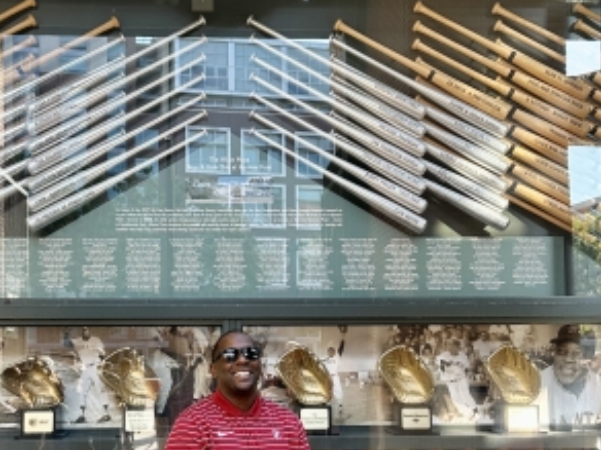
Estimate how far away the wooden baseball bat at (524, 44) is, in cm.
419.1
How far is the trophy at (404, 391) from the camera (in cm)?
397.7
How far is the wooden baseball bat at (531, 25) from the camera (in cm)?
418.0
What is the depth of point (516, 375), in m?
4.01
